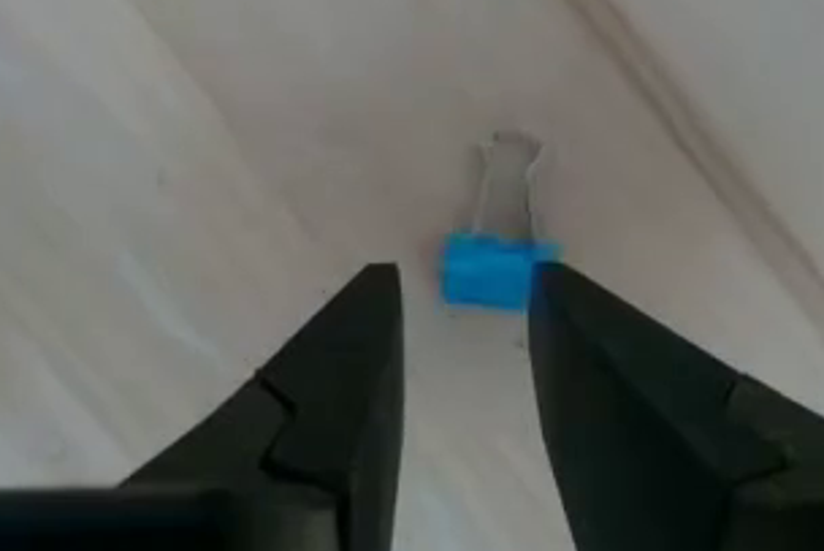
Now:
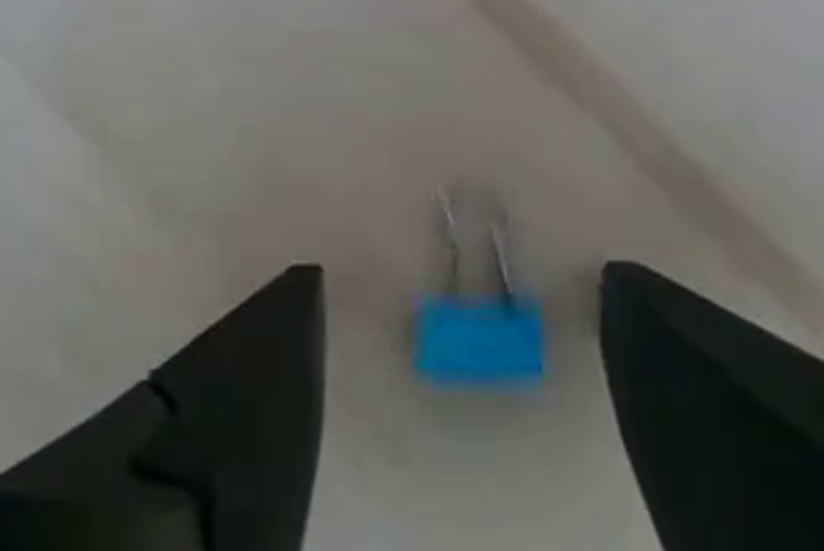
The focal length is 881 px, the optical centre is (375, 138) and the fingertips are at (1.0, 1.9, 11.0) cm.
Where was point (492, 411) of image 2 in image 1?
[502, 335]
